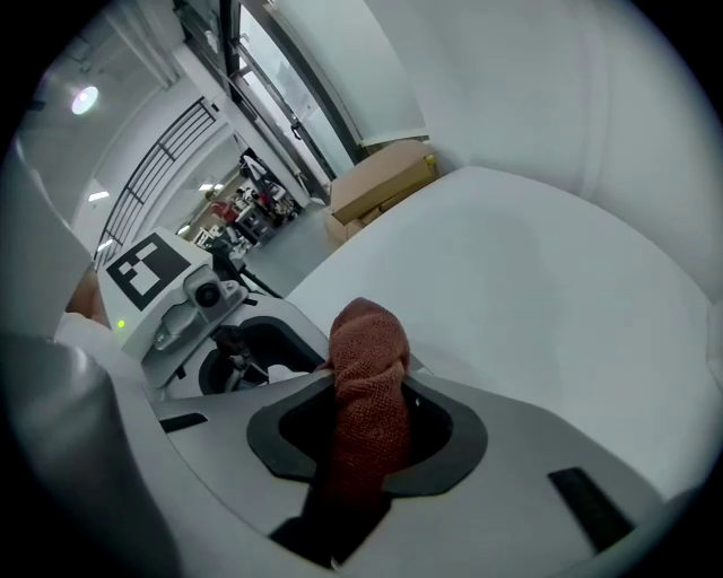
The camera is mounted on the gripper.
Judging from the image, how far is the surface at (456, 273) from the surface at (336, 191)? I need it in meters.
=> approximately 0.400 m
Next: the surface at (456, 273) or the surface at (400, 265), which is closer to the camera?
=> the surface at (456, 273)
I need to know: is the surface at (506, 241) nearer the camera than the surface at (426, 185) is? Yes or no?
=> yes
